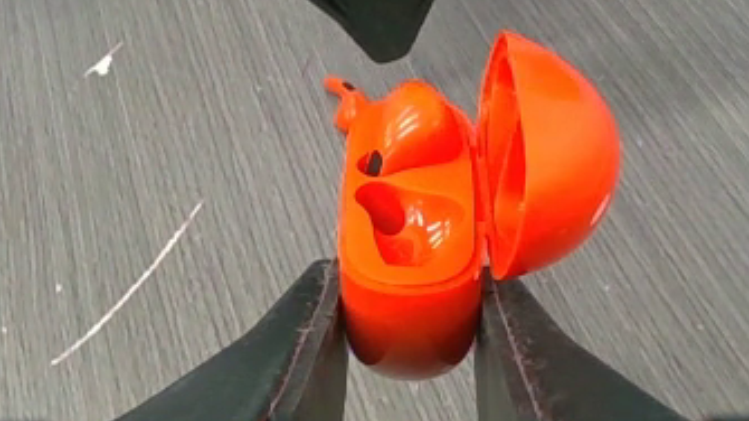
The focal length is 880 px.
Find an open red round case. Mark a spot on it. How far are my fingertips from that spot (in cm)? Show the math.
Where the fingertips would meet: pixel (411, 283), depth ≈ 14.9 cm
Open red round case: pixel (492, 157), depth ≈ 13.3 cm
Ahead = object depth - fingertip depth = 13.3 - 14.9 = -1.6 cm
Right of the fingertips ≈ 1.3 cm
Down from the fingertips ≈ -2.1 cm
Straight-line distance = sqrt(ahead^2 + right^2 + down^2) = sqrt((-1.6)^2 + 1.3^2 + (-2.1)^2) = 2.9 cm
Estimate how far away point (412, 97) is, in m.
0.139
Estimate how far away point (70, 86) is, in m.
0.382
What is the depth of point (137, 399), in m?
0.291
